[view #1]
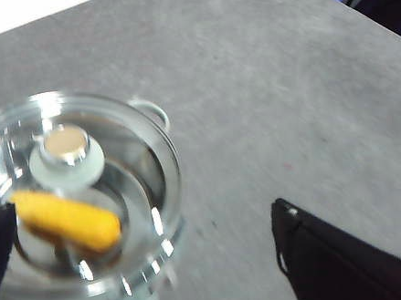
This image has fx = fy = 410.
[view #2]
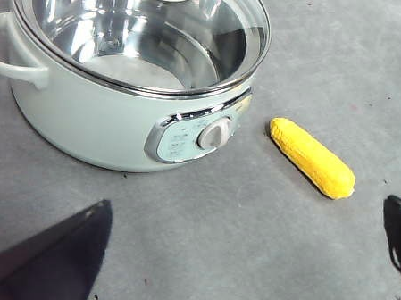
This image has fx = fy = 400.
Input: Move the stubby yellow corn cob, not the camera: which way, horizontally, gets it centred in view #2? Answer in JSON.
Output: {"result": "left"}
